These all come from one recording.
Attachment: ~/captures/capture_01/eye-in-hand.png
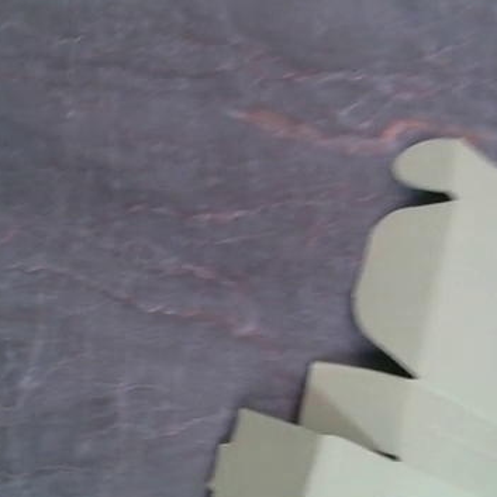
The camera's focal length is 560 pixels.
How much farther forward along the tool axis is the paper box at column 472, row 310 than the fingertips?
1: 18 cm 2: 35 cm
1
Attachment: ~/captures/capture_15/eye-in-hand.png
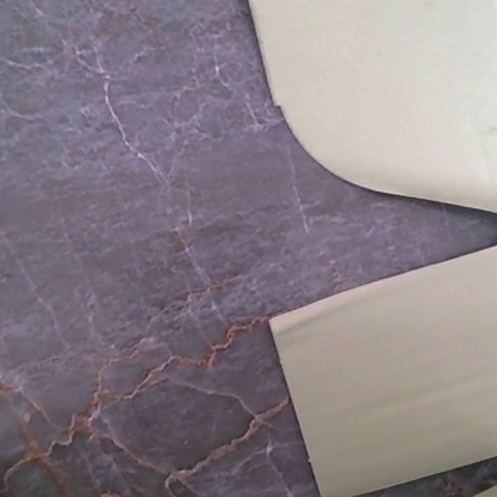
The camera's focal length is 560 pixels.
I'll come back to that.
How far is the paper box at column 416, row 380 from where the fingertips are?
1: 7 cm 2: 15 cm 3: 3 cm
3
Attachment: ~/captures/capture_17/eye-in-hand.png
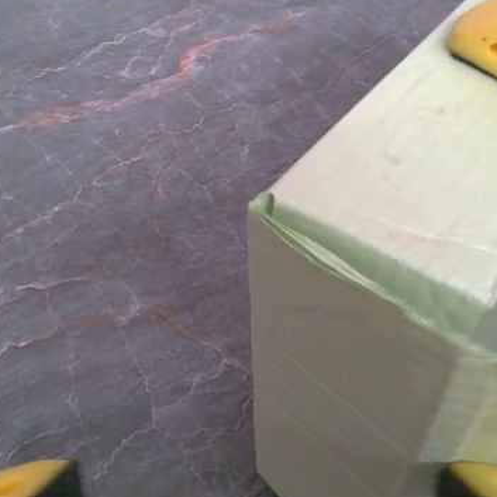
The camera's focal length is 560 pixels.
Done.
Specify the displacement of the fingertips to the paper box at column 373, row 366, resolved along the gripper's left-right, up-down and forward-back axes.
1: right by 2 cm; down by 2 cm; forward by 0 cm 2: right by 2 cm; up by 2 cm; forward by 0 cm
2
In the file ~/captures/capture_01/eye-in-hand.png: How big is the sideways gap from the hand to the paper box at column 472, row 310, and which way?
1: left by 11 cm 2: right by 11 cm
2
